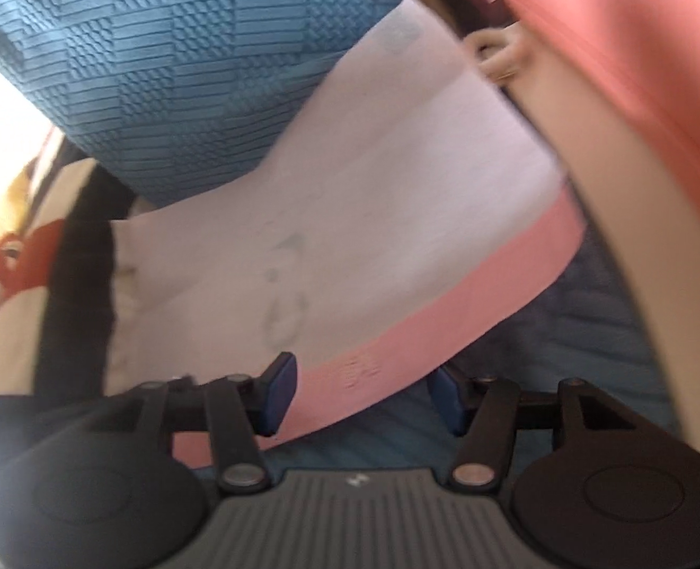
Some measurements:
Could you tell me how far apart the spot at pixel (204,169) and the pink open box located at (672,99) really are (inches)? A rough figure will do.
16 in
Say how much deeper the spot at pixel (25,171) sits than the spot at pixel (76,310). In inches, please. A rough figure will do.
31 in
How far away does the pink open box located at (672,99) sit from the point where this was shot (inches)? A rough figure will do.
4 in
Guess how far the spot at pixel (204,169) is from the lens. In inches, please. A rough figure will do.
15 in
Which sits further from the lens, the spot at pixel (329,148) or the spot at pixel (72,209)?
the spot at pixel (72,209)
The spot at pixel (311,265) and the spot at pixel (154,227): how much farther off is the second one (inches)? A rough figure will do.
6 in
